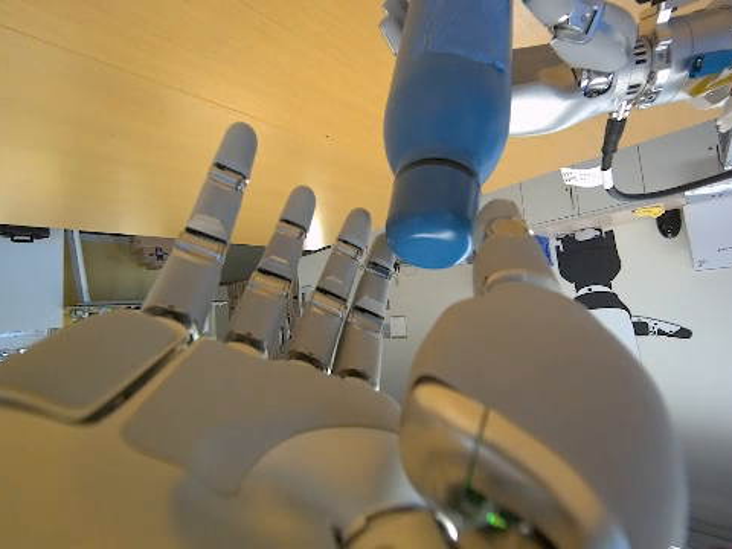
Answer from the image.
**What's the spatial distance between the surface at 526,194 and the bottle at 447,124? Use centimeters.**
Estimated: 336.4 cm.

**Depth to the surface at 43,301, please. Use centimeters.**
The depth is 381.1 cm.

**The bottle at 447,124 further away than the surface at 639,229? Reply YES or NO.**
NO

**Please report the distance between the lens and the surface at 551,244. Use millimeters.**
Maybe 3442 mm.

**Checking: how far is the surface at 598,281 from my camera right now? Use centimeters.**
About 324.4 cm.

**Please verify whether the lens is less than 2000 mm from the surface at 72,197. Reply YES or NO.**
YES

